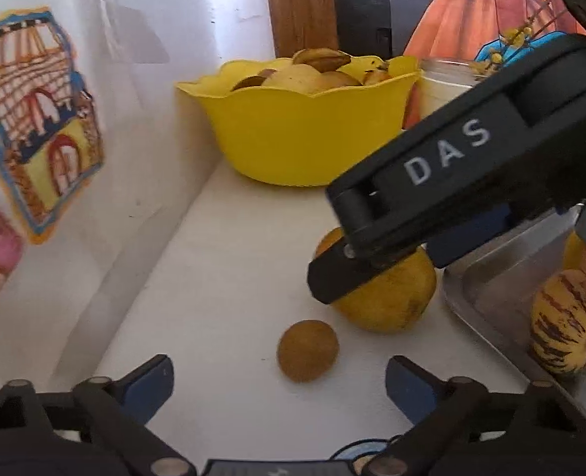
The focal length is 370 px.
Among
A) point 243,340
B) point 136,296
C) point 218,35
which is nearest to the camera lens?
point 243,340

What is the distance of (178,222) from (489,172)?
249mm

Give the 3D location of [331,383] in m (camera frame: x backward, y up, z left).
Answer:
(-0.158, -0.065, -0.018)

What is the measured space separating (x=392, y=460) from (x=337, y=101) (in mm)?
219

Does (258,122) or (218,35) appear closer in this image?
(258,122)

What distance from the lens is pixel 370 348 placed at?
0.565 feet

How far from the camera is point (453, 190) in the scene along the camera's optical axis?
74 millimetres

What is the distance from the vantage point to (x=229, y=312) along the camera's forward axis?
199 mm

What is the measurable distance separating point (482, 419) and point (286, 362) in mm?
95

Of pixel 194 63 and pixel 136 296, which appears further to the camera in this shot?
pixel 194 63

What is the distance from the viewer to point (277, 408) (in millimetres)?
148

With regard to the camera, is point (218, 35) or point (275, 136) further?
point (218, 35)

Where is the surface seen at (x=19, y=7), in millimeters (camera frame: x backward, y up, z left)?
(-104, 105, 116)

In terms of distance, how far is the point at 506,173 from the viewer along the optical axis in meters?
0.072

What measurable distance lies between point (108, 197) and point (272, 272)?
10.8 cm

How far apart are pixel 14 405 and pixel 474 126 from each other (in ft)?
0.420

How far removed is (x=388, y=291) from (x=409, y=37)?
570 mm

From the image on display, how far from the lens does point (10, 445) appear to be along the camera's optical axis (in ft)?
0.157

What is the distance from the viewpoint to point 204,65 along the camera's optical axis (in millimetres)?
353

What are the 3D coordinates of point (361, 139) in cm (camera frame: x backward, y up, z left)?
(-27.0, 7.5, -5.1)

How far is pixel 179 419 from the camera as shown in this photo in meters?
0.142

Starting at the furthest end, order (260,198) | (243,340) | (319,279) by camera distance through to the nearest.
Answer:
(260,198) > (243,340) > (319,279)

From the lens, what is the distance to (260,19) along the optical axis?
1.233ft
